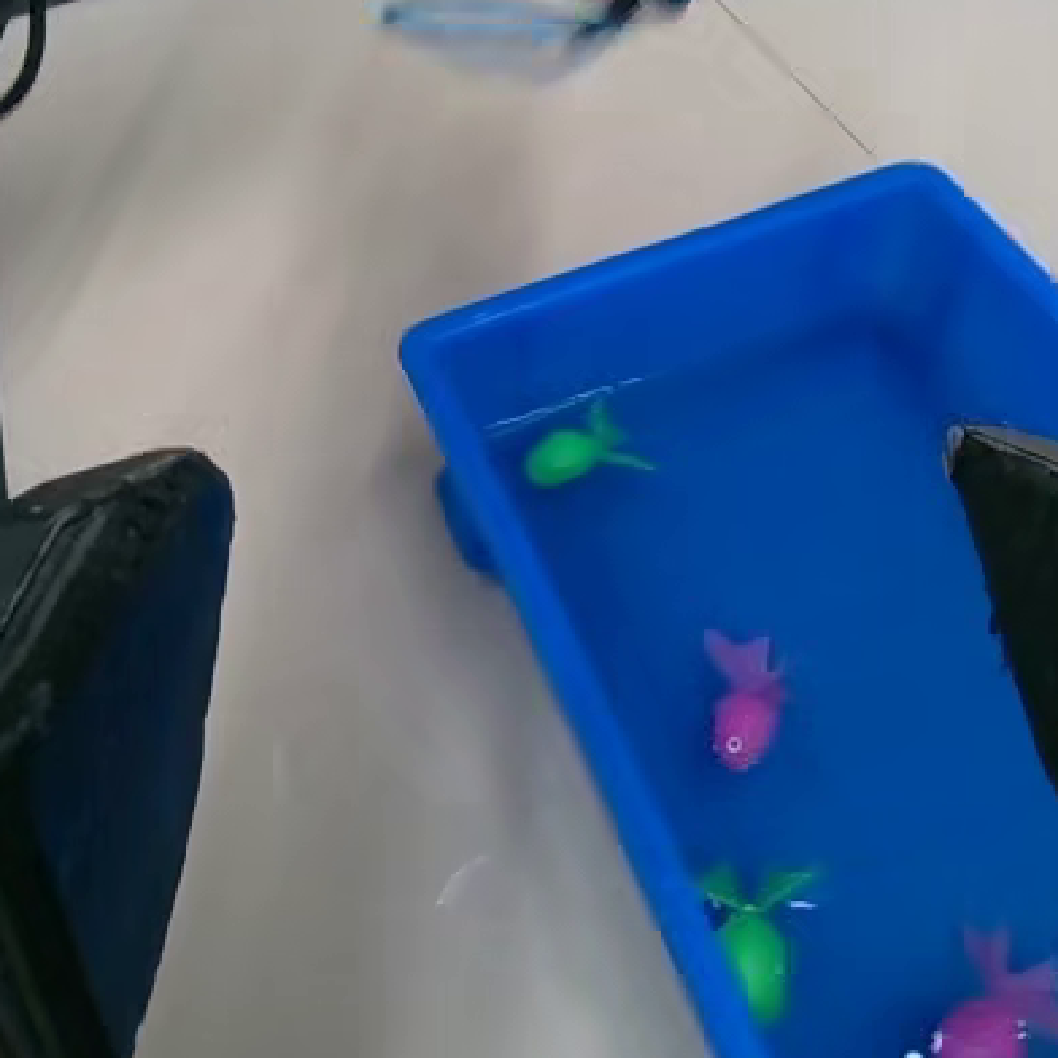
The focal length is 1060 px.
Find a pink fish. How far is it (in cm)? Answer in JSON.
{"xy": [743, 716], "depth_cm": 29.8}
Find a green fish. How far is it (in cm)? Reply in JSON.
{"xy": [565, 454], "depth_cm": 36.8}
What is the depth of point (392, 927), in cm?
29.4
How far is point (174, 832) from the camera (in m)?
0.078
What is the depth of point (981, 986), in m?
0.252
